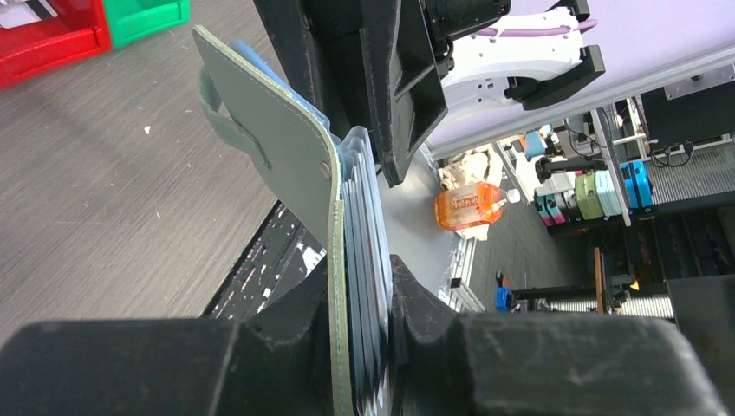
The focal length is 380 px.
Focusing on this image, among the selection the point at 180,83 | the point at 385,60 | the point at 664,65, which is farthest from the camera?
the point at 664,65

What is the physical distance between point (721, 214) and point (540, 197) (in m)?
2.00

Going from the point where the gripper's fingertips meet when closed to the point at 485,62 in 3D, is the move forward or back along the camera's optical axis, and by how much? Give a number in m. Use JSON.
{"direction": "forward", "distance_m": 0.201}

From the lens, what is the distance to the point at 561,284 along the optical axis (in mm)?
5396

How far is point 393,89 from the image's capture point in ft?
0.50

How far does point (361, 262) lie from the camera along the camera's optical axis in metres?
0.10

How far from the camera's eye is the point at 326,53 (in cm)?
18.3

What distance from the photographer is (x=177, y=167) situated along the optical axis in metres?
0.47

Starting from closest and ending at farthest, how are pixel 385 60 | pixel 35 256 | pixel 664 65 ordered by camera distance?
pixel 385 60, pixel 35 256, pixel 664 65

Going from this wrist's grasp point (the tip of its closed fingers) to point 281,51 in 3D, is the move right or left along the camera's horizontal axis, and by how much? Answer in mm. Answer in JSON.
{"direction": "left", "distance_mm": 35}

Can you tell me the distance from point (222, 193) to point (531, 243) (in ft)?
15.77

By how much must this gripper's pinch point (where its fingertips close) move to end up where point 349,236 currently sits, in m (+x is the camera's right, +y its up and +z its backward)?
(-0.002, 0.011, 0.052)

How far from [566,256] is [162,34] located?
6.47 meters

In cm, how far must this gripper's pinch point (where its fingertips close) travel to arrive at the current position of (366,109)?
8.5

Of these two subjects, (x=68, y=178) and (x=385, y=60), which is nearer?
(x=385, y=60)

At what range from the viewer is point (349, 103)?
0.636ft

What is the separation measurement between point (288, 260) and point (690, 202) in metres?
5.70

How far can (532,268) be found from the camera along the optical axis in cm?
456.1

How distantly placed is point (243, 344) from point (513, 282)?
168.42 inches

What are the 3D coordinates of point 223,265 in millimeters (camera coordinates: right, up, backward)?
(-190, -73, -493)

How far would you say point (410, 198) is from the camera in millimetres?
891

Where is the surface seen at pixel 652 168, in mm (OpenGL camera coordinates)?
(3837, 563, -4991)

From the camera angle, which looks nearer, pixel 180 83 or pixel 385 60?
pixel 385 60

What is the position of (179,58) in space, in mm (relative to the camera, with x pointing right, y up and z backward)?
(-255, 207, -506)

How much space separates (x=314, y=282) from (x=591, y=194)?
5448mm

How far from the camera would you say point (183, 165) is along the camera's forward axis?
47.9 cm

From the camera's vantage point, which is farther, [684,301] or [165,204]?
[684,301]
